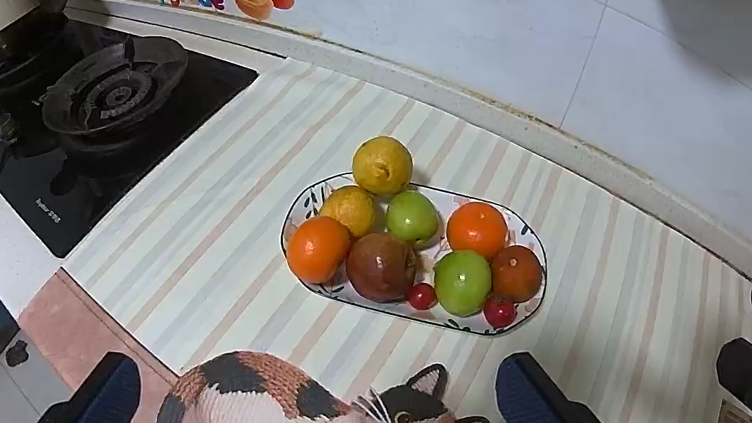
Would you mind estimating how wide the dark red apple at (382, 266) is? Answer: 6.5 cm.
Now find how far the oval patterned plate at (310, 198) is from the yellow lemon at (350, 205). Answer: 6.9 cm.
Tell me the distance from the viewpoint to the dark red apple at (382, 266). Answer: 37.9 cm.
